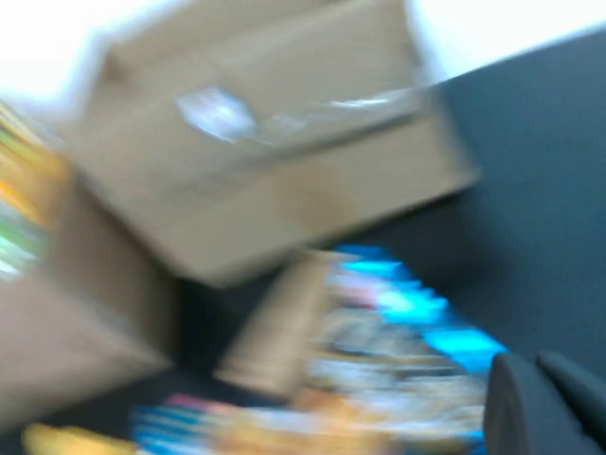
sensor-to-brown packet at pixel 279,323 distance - 0.472 meters
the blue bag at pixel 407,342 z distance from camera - 0.390 meters
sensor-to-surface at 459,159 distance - 0.530 meters
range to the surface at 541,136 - 0.506 meters
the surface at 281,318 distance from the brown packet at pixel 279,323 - 0.005 meters
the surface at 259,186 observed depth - 0.486 meters
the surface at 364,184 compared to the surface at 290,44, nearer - The surface at 290,44
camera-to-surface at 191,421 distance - 0.448 meters
